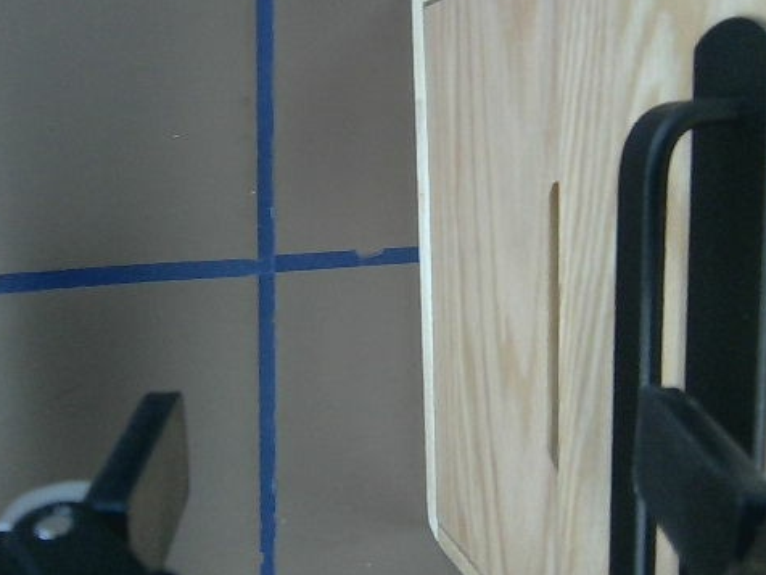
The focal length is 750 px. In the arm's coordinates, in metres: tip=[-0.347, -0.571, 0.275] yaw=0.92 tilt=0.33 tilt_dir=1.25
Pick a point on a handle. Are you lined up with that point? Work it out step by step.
Handle: pixel (734, 111)
Where the gripper would land: (234, 253)
Error right in the image ≈ 0.102 m
Error up in the image ≈ 0.065 m
Image right, in the arm's axes = (cos(yaw), sin(yaw)) = (cos(0.92), sin(0.92)) = (0.606, 0.796)
Image up, in the arm's axes = (-sin(yaw), cos(yaw)) = (-0.796, 0.606)
Move = error right × image right + error up × image up = 0.102 × (0.606, 0.796) + 0.065 × (-0.796, 0.606) = (0.010, 0.121) m
Target = tip + move = (-0.347, -0.571) + (0.010, 0.121) = (-0.337, -0.450) m
Length of the move = √(0.010² + 0.121²) = 0.121 m
Lined up (within 0.02 m)? 0.121 ≥ 0.02, so no
